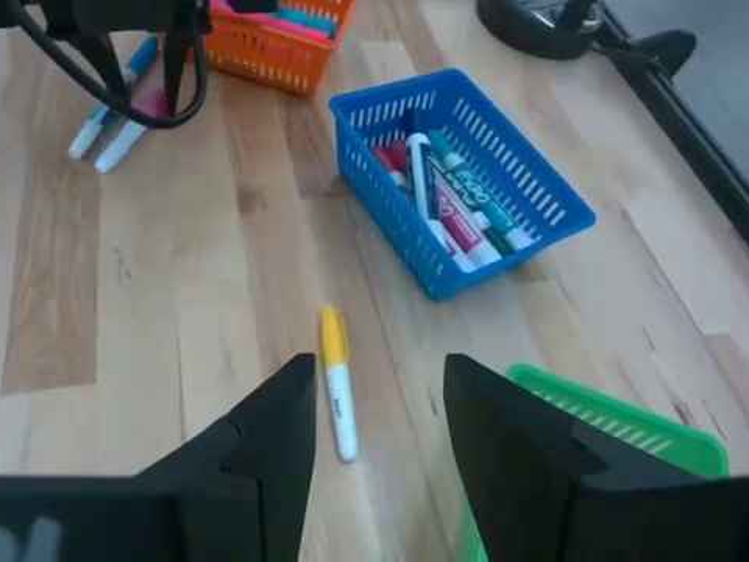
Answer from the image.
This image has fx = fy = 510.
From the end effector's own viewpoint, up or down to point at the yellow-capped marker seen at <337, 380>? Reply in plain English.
The gripper, to aim squarely at the yellow-capped marker seen at <337, 380>, must move in the image down.
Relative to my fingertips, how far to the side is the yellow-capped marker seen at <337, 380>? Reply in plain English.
The left-right offset of the yellow-capped marker seen at <337, 380> with respect to the end effector is 1.0 centimetres to the left.
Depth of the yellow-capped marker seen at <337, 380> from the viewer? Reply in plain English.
As far as I can tell, the yellow-capped marker seen at <337, 380> is 28.0 centimetres from the camera.
